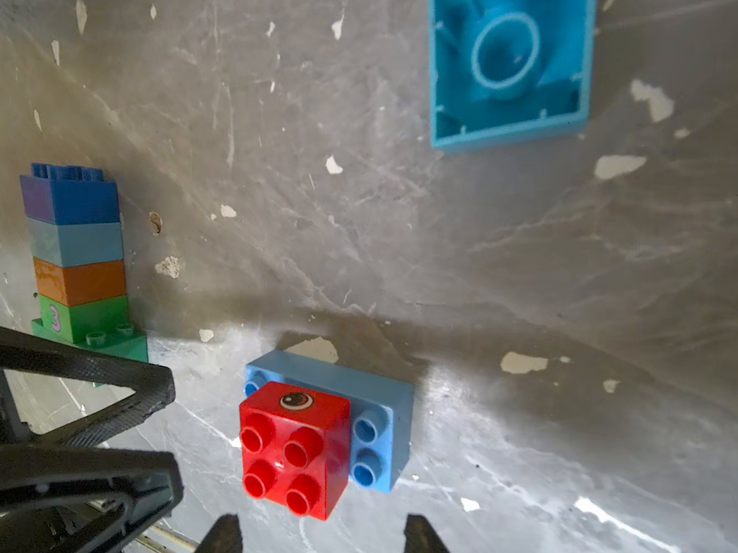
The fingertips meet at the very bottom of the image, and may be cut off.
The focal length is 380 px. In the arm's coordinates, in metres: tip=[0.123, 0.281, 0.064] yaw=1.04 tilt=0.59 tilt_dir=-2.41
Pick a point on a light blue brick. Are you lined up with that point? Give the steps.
Light blue brick: at (511, 66)
Going straight down, the gripper lands at: (377, 456)
Error right in the picture: about 0.025 m
Error up in the picture: about 0.103 m
Picture right, in the arm's axes = (cos(yaw), sin(yaw)) = (cos(1.04), sin(1.04)) = (0.506, 0.862)
Picture up, in the arm's axes = (-sin(yaw), cos(yaw)) = (-0.862, 0.506)
Move = error right * picture right + error up * picture up = 0.025 * (0.506, 0.862) + 0.103 * (-0.862, 0.506) = (-0.076, 0.074) m
New position = tip + move = (0.123, 0.281) + (-0.076, 0.074) = (0.047, 0.355) m
Length of the move = sqrt((-0.076)^2 + 0.074^2) = 0.106 m
Lined up (within 0.02 m)? 0.106 >= 0.02, so no
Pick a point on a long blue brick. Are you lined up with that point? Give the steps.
Long blue brick: at (381, 425)
Going straight down, the gripper lands at: (377, 456)
Error right in the picture: about 0.001 m
Error up in the picture: about 0.011 m
Picture right, in the arm's axes = (cos(yaw), sin(yaw)) = (cos(1.04), sin(1.04)) = (0.506, 0.862)
Picture up, in the arm's axes = (-sin(yaw), cos(yaw)) = (-0.862, 0.506)
Move = error right * picture right + error up * picture up = 0.001 * (0.506, 0.862) + 0.011 * (-0.862, 0.506) = (-0.009, 0.006) m
New position = tip + move = (0.123, 0.281) + (-0.009, 0.006) = (0.114, 0.287) m
Length of the move = sqrt((-0.009)^2 + 0.006^2) = 0.011 m
Lined up (within 0.02 m)? 0.011 < 0.02, so yes
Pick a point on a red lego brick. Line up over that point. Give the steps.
Red lego brick: at (294, 449)
Going straight down, the gripper lands at: (377, 456)
Error right in the picture: about -0.019 m
Error up in the picture: about 0.006 m
Picture right, in the arm's axes = (cos(yaw), sin(yaw)) = (cos(1.04), sin(1.04)) = (0.506, 0.862)
Picture up, in the arm's axes = (-sin(yaw), cos(yaw)) = (-0.862, 0.506)
Move = error right * picture right + error up * picture up = -0.019 * (0.506, 0.862) + 0.006 * (-0.862, 0.506) = (-0.015, -0.013) m
New position = tip + move = (0.123, 0.281) + (-0.015, -0.013) = (0.108, 0.268) m
Length of the move = sqrt((-0.015)^2 + (-0.013)^2) = 0.01985 m
Lined up to begin with (within 0.02 m)? 0.01985 < 0.02, so yes
